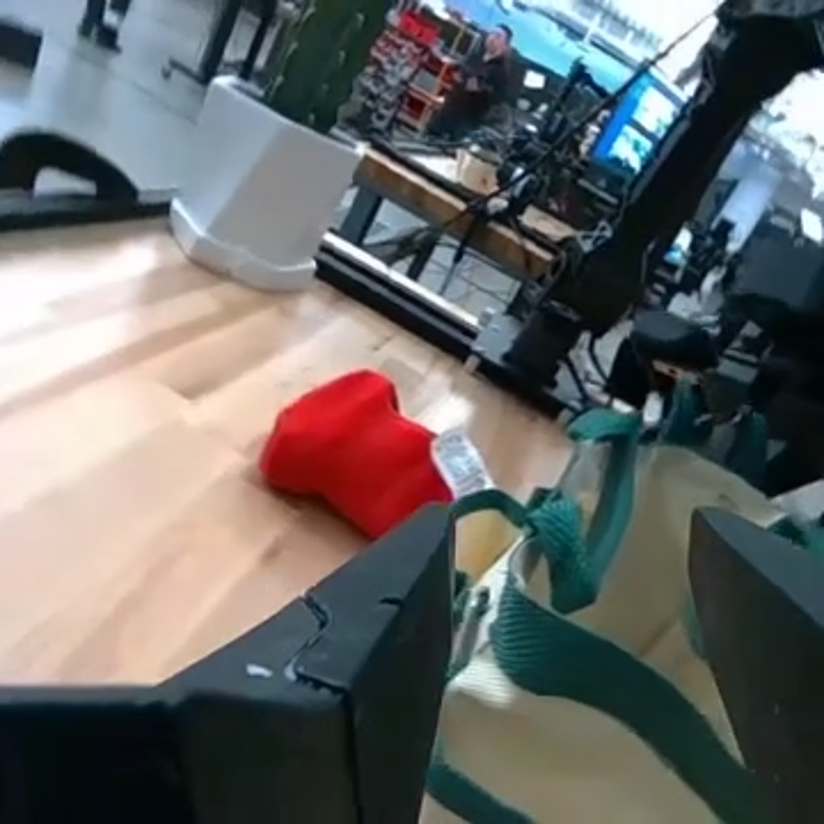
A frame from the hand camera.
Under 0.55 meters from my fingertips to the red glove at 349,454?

yes

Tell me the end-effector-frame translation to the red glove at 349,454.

0.094 meters to the left / 0.098 meters down / 0.270 meters forward

